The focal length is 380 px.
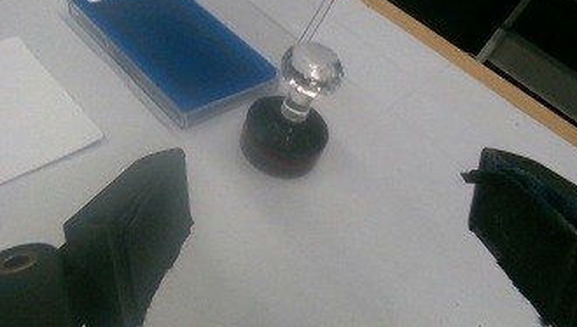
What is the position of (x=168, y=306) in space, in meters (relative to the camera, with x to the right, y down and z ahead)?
(-0.052, 0.063, 0.169)

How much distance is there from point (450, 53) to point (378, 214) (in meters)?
0.330

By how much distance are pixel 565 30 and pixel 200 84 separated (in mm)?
1600

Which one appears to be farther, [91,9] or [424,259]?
[91,9]

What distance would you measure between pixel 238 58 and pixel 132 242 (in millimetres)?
230

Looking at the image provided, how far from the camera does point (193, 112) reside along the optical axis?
233 mm

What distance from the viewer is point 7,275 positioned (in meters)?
0.059

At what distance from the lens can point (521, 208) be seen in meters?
0.078

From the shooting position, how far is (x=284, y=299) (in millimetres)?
185

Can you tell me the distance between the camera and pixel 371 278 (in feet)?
0.679

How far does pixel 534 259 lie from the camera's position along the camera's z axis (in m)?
0.075

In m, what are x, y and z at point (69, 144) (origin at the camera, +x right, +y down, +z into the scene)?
(-0.118, -0.010, 0.208)

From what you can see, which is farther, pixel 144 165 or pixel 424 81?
pixel 424 81

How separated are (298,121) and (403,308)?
0.118m

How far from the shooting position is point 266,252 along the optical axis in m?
0.199

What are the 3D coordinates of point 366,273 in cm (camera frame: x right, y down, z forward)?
(4.3, 6.1, 20.8)

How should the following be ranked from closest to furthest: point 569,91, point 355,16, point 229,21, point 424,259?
point 424,259, point 229,21, point 355,16, point 569,91

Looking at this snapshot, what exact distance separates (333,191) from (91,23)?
0.200 metres

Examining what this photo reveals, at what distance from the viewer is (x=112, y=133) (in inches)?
8.70

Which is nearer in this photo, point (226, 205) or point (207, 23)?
point (226, 205)

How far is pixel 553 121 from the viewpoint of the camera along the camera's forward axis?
17.21 inches

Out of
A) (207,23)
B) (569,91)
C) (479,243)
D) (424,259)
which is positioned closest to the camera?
(424,259)

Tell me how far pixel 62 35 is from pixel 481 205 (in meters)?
0.283
